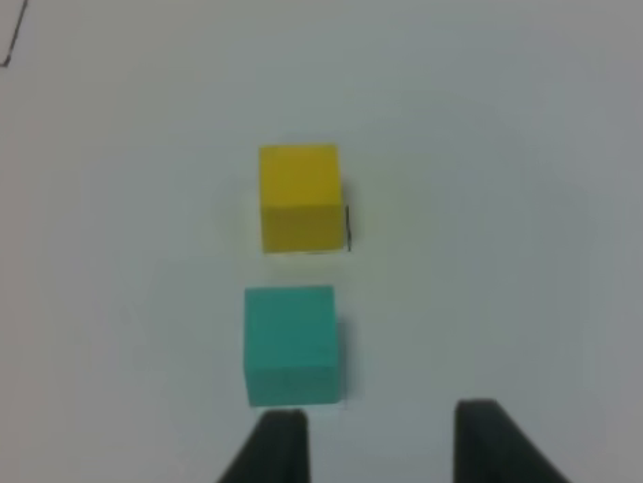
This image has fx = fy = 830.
[INFO] deeper of the point at (x=543, y=34) and the point at (x=122, y=350): the point at (x=543, y=34)
[INFO] deeper of the point at (x=145, y=60) and the point at (x=233, y=344): the point at (x=145, y=60)
[INFO] deeper of the point at (x=437, y=453) and the point at (x=177, y=164): the point at (x=177, y=164)
[INFO] the point at (x=561, y=203) depth from viewpoint: 0.45m
[INFO] the point at (x=145, y=60) → the point at (x=437, y=453) length: 0.30m
